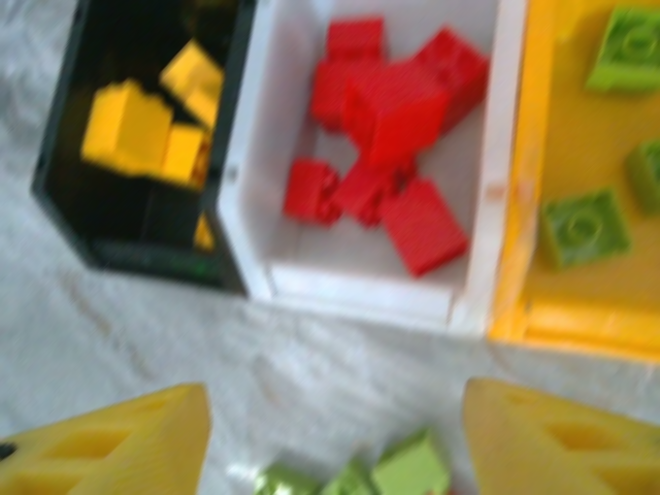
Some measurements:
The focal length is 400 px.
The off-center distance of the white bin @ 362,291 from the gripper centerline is 1.4 cm right.
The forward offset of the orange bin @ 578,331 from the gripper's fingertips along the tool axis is 6.7 cm.
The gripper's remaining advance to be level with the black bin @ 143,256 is 14.3 cm.
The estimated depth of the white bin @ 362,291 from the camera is 19.5 cm.
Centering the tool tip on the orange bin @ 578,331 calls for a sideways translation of 10.3 cm right.
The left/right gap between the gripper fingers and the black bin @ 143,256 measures 11.1 cm left.
